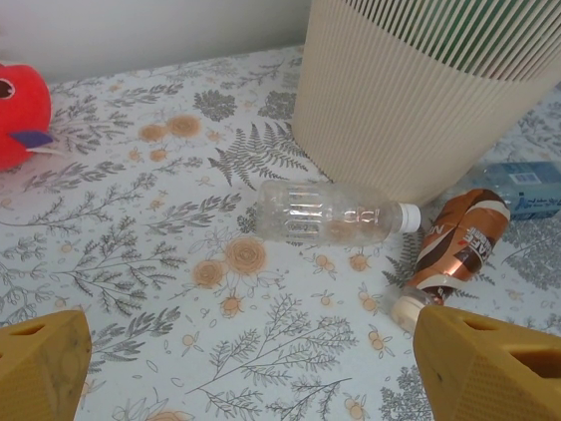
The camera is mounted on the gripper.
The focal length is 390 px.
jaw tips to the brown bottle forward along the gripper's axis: 9.3in
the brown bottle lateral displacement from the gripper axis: right 7.6in
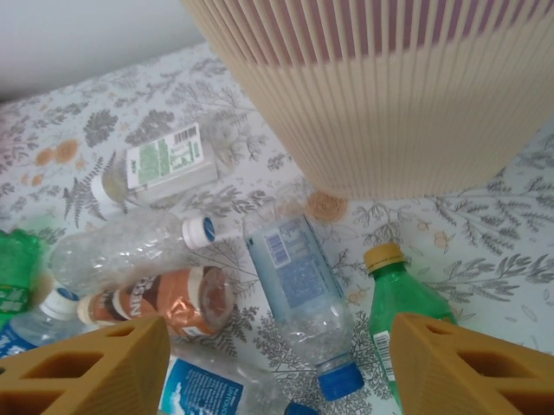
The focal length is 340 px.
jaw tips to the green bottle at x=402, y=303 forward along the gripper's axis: 4.6in
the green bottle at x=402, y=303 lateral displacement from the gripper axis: right 3.5in
